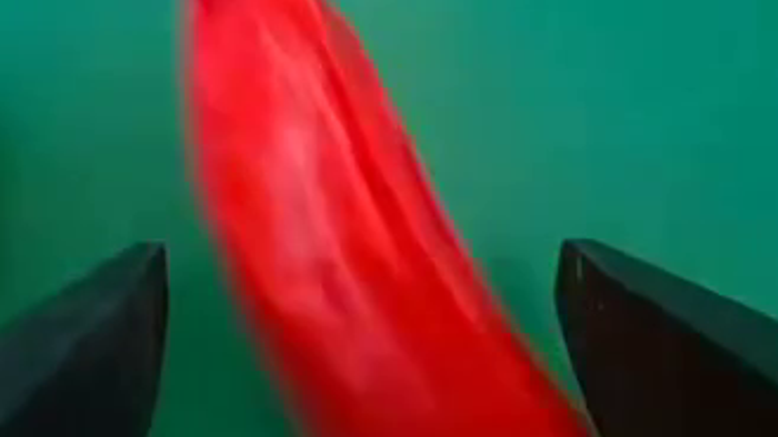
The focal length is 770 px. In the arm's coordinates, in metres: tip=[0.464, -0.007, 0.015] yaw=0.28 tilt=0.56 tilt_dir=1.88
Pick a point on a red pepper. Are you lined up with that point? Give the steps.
Red pepper: pixel (341, 317)
Spot straight below the gripper: (354, 286)
Offset right in the image ≈ -0.002 m
Offset up in the image ≈ -0.005 m
Image right, in the arm's axes = (cos(yaw), sin(yaw)) = (cos(0.28), sin(0.28)) = (0.961, 0.276)
Image up, in the arm's axes = (-sin(yaw), cos(yaw)) = (-0.276, 0.961)
Move = offset right × image right + offset up × image up = -0.002 × (0.961, 0.276) + (-0.005) × (-0.276, 0.961) = (-0.001, -0.005) m
Goal = tip + move = (0.464, -0.007) + (-0.001, -0.005) = (0.463, -0.012) m
Length of the move = √((-0.001)² + (-0.005)²) = 0.005 m
Lined up (within 0.02 m)? 0.005 < 0.02, so yes
